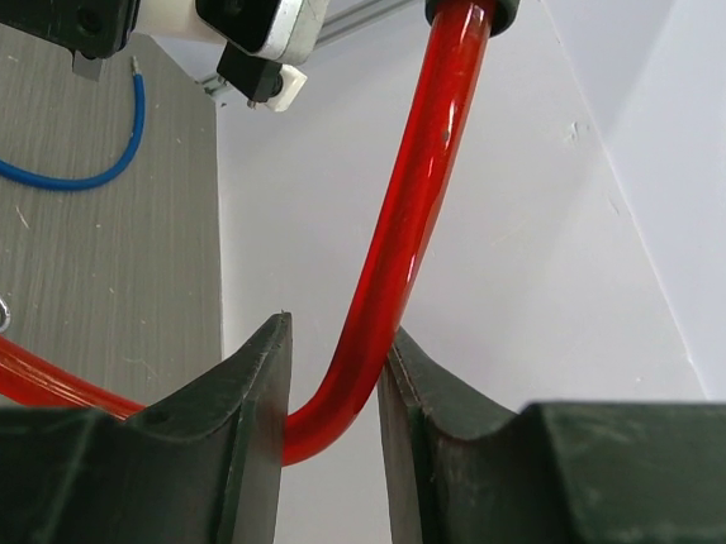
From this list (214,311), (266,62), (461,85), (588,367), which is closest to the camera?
(461,85)

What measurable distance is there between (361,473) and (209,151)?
1.938 ft

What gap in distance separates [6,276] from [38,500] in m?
0.516

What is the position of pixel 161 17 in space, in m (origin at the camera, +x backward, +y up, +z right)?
(-0.170, 0.090, -0.071)

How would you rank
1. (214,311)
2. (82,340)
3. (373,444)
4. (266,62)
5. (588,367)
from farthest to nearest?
(214,311) → (373,444) → (588,367) → (82,340) → (266,62)

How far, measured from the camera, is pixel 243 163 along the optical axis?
87.9 centimetres

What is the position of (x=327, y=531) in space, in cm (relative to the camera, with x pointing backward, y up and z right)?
(-61.9, -32.5, -4.5)

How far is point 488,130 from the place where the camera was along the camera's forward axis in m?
0.731

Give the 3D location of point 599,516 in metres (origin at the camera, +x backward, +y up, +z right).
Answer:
(-0.031, -0.015, 0.014)

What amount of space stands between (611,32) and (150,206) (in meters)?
0.693

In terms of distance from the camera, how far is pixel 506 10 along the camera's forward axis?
10.9 centimetres

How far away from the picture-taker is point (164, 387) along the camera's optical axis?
597mm

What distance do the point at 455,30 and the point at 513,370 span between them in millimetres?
553

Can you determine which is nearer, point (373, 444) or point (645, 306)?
point (645, 306)

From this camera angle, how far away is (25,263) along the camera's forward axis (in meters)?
0.465

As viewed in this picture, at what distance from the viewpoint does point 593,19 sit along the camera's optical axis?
28.77 inches

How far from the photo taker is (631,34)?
0.702 meters

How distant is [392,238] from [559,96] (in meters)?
0.699

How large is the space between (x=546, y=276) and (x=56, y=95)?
0.630 m

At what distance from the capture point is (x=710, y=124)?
2.054 ft

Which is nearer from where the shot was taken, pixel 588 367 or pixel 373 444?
pixel 588 367

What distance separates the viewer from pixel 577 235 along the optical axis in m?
0.636

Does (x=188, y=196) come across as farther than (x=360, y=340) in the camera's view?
Yes
